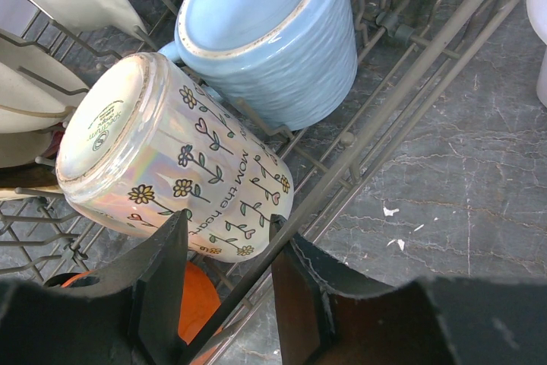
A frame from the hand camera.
The Euclidean distance from the gripper fingertips to the patterned mug at [132, 147] is 5.4 cm.
